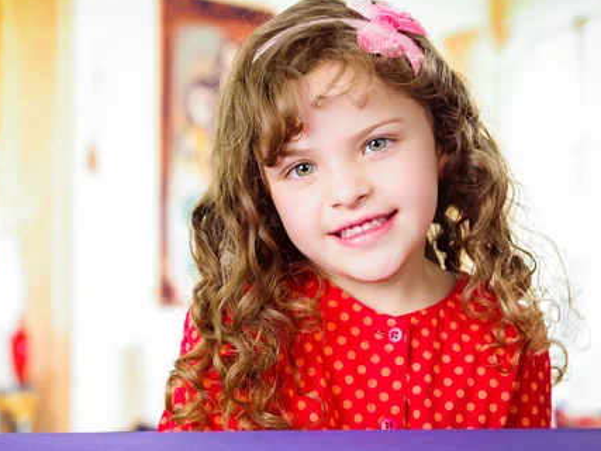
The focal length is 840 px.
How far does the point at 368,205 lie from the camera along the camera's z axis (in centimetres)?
100

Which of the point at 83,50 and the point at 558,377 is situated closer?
the point at 558,377

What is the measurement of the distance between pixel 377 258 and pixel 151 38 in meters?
3.89

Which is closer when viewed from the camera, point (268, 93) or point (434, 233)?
point (268, 93)

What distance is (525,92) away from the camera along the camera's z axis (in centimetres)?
539

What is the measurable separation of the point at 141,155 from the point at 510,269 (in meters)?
3.60

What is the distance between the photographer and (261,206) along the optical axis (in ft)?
3.95

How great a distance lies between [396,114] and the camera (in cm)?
104

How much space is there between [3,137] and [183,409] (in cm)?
367

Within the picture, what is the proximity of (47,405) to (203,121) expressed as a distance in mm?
1792

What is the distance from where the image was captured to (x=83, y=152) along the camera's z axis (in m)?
4.50

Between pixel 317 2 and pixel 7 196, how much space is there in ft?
11.6

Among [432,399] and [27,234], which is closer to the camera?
[432,399]

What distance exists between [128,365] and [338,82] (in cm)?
388

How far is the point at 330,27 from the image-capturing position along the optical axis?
1.11 m

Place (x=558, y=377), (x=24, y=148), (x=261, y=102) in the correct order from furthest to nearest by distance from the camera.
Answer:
(x=24, y=148) > (x=558, y=377) > (x=261, y=102)

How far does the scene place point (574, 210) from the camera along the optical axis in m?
4.88

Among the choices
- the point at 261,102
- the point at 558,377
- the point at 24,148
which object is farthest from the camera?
the point at 24,148

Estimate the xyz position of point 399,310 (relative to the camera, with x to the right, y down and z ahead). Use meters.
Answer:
(0.14, 0.12, 1.18)

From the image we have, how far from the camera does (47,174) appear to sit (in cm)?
446

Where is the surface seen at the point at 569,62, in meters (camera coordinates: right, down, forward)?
(1.59, -0.96, 5.05)

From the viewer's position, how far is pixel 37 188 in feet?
14.5

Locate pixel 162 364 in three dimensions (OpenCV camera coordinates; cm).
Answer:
(-79, 79, 477)
